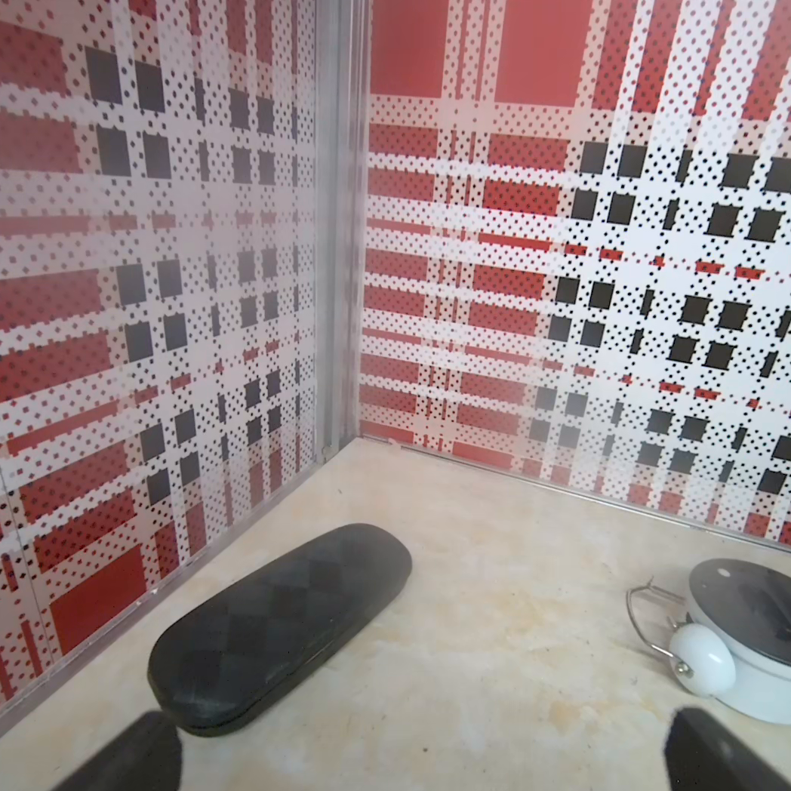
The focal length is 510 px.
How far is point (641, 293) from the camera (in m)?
0.45
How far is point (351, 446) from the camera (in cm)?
52.9
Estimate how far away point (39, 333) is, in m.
0.27
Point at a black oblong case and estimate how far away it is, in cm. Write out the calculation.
Pixel: (238, 652)
Edges: (245, 576), (315, 668)
Size in pixels = sqrt((315 - 245)^2 + (668 - 576)^2) = 116 px
True size: about 6.2 cm
Distance = focal length * true size / size in pixels = 510 * 6.2 / 116 = 27.3 cm
